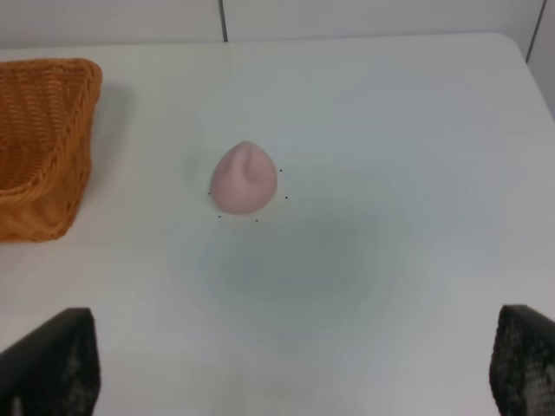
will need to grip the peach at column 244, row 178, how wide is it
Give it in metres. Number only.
0.068
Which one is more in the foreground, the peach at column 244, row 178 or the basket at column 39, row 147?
peach
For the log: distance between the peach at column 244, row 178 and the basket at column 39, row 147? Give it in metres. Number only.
0.236
